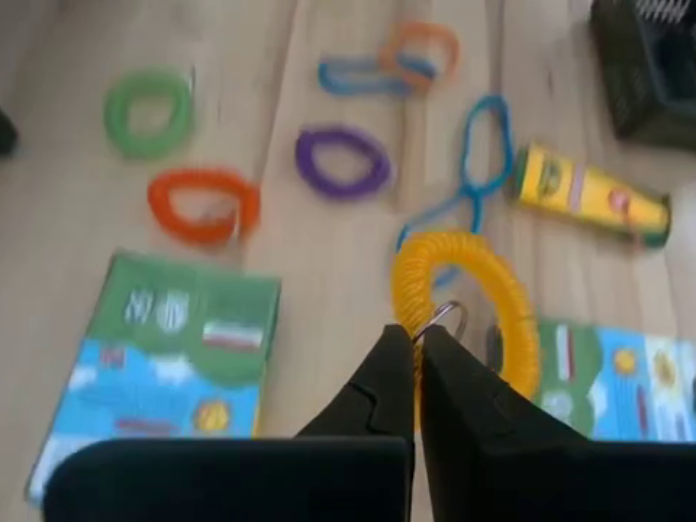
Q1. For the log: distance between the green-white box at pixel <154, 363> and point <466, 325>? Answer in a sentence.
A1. I'd say 15.2 cm.

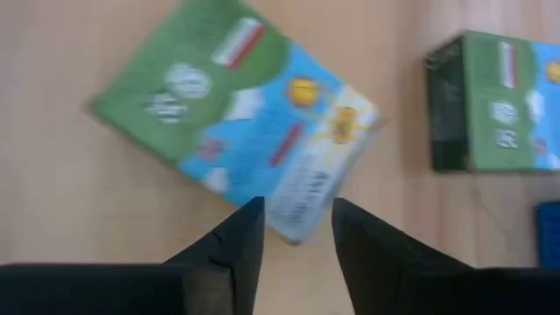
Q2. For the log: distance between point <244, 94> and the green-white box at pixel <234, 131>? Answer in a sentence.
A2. I'd say 1.6 cm.

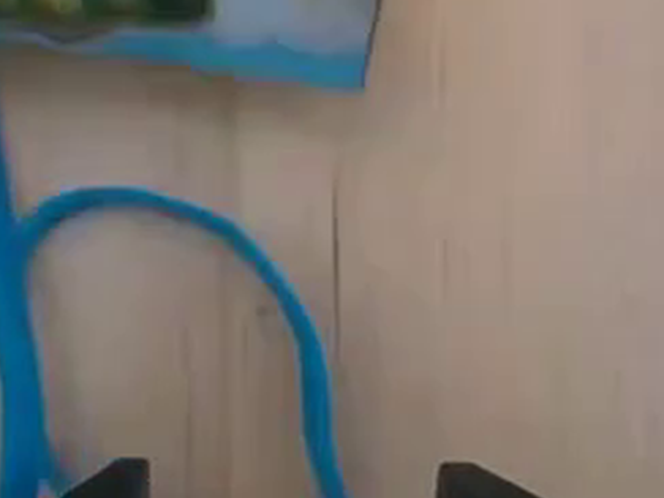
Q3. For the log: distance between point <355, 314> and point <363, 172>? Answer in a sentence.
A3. I'd say 2.0 cm.

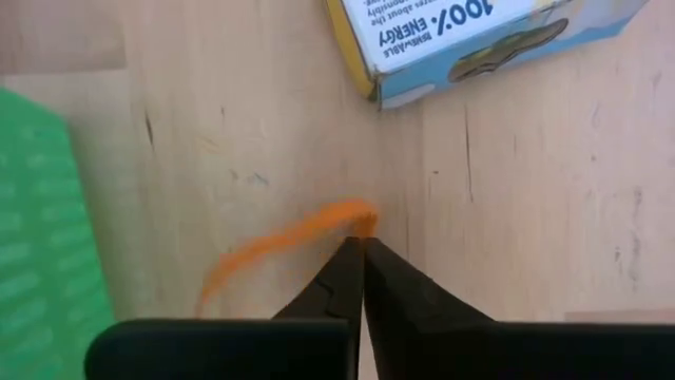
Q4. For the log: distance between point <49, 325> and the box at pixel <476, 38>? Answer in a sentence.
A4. I'd say 12.0 cm.

